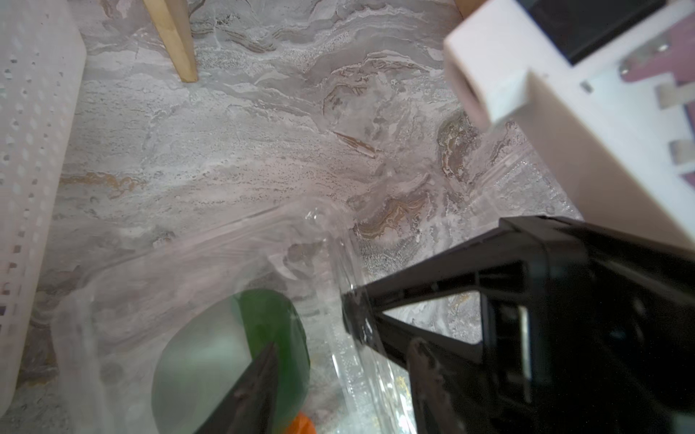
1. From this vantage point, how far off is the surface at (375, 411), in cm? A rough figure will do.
19
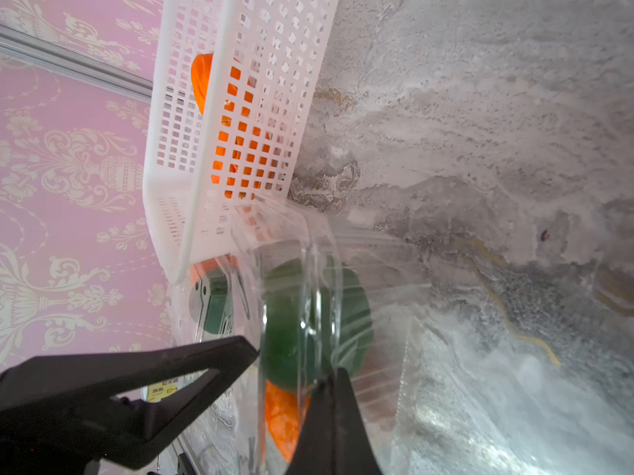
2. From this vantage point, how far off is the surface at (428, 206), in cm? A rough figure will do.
17
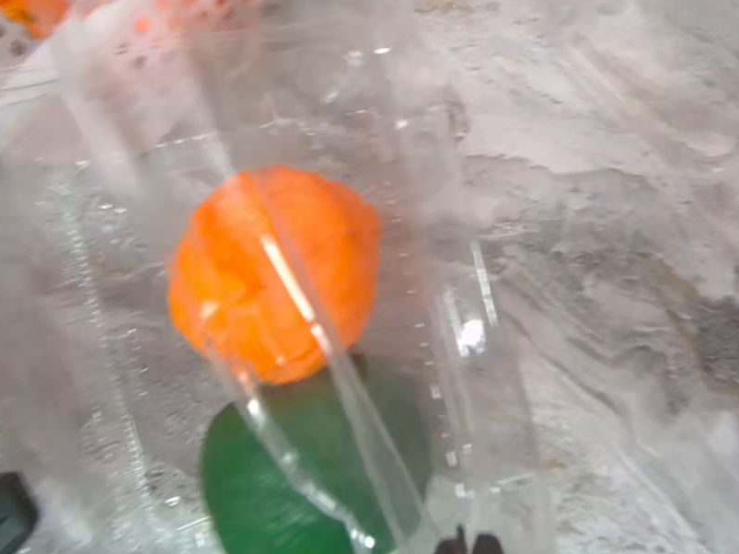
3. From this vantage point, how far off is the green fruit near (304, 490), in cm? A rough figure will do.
19
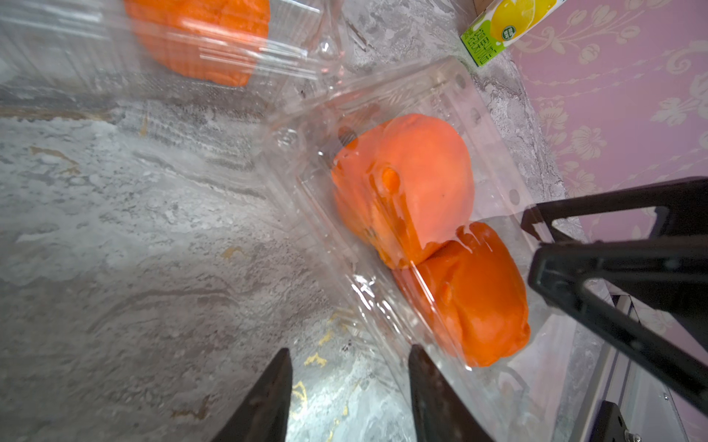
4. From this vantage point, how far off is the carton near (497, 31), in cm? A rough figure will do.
28
